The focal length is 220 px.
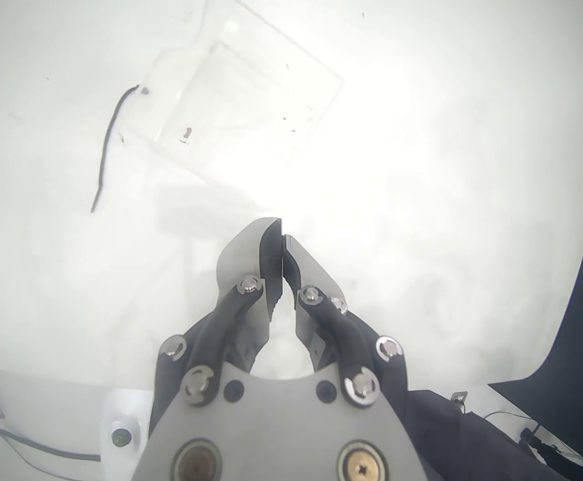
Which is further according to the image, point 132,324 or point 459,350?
point 459,350

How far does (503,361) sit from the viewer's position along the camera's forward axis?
0.260 m

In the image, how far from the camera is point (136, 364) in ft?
0.559

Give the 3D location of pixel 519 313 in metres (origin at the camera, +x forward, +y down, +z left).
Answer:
(0.249, 0.092, -0.295)

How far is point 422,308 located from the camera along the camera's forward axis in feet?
0.709

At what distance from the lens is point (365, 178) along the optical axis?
0.183 meters

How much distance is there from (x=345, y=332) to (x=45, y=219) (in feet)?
0.680

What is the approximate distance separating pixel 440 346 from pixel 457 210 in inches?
5.81

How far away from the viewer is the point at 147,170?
0.152 metres

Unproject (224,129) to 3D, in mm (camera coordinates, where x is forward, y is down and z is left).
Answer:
(157, -81, 43)

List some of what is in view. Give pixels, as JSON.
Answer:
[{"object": "clear plastic tray", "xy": [273, 77]}, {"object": "curved zip tie", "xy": [104, 149]}]

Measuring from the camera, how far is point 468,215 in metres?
0.209

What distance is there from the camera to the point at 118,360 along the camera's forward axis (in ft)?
0.548

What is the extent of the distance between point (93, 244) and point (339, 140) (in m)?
0.201

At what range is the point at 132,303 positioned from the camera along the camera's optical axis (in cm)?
16.3

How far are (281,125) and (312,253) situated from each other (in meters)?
0.104

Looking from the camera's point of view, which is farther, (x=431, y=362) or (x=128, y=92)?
(x=431, y=362)

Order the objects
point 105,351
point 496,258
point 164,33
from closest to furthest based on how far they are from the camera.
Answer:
1. point 164,33
2. point 105,351
3. point 496,258
